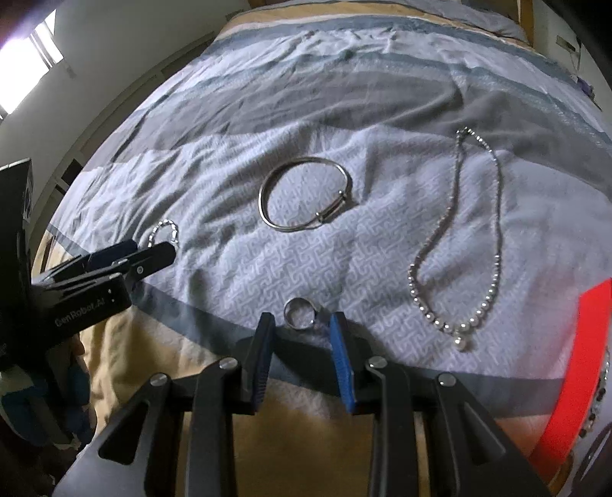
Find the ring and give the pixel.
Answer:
(300, 314)

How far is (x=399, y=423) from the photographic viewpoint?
0.158ft

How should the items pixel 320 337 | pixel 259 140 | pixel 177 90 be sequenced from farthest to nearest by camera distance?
pixel 177 90, pixel 259 140, pixel 320 337

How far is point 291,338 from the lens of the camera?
12.2cm

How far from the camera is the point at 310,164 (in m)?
0.175

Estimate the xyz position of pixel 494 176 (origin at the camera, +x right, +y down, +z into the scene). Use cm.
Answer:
(15.1, -6.3, 13.0)

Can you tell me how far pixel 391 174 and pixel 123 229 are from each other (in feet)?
0.918

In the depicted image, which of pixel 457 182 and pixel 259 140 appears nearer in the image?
pixel 457 182

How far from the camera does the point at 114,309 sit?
96 mm

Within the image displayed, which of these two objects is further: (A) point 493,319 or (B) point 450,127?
(B) point 450,127

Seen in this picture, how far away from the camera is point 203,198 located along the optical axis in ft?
0.621

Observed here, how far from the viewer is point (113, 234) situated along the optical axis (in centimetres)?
22.0

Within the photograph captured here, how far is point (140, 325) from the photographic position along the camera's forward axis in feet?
0.507

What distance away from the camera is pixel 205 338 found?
0.137 m

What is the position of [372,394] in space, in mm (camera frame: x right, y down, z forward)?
(23, 46, 66)

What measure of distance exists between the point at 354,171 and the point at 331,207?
3.7cm

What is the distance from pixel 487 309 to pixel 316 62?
1.306ft

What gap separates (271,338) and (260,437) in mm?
60
